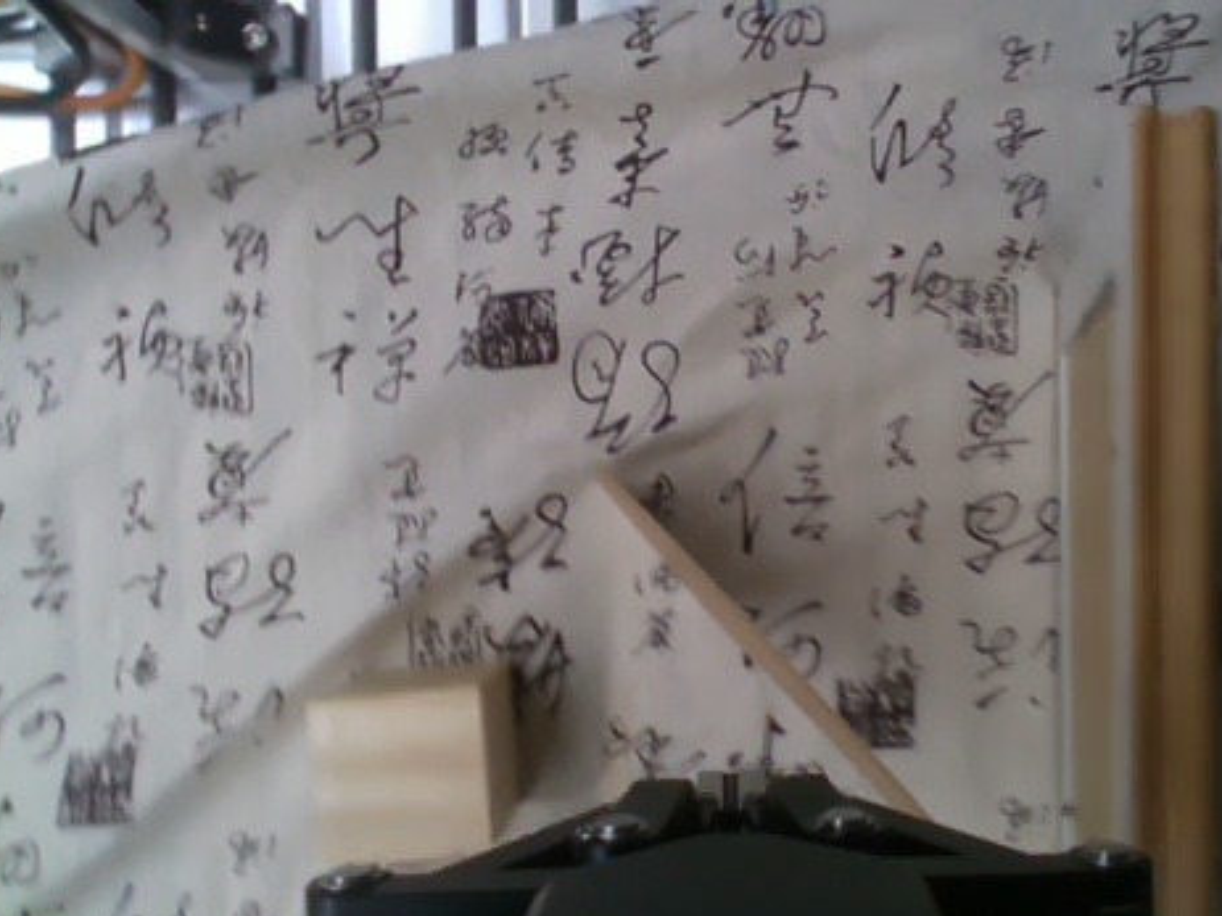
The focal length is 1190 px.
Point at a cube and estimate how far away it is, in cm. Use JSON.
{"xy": [413, 729], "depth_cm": 42.1}
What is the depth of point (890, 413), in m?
0.470
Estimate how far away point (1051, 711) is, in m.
0.471
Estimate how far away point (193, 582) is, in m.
0.463
